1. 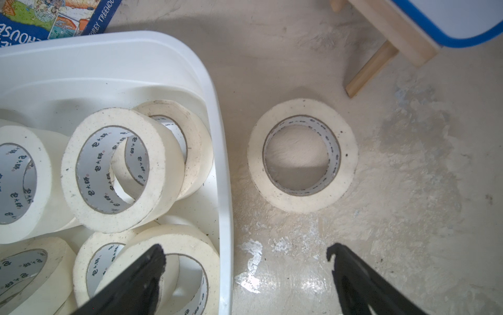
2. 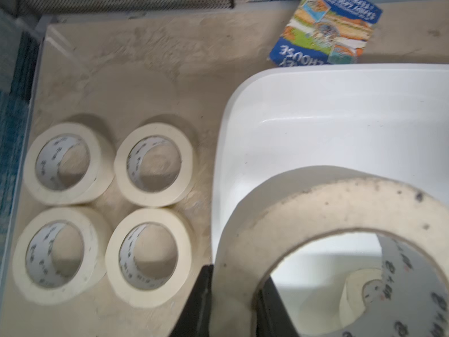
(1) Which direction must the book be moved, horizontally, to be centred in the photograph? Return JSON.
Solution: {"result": "left"}
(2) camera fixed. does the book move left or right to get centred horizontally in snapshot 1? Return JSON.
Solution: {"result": "right"}
